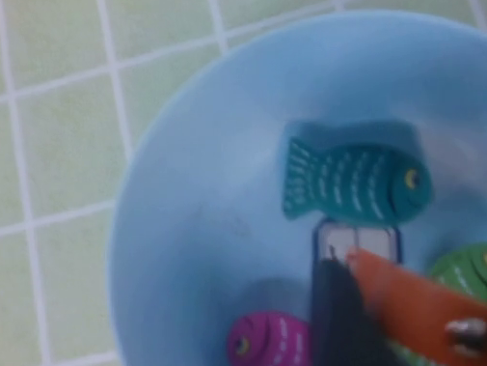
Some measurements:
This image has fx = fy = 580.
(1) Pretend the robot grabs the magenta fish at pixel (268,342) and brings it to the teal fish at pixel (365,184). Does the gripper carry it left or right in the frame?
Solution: right
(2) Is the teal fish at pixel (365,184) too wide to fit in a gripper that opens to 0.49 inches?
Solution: Yes
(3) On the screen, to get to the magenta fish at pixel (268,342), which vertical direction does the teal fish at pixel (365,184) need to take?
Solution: down
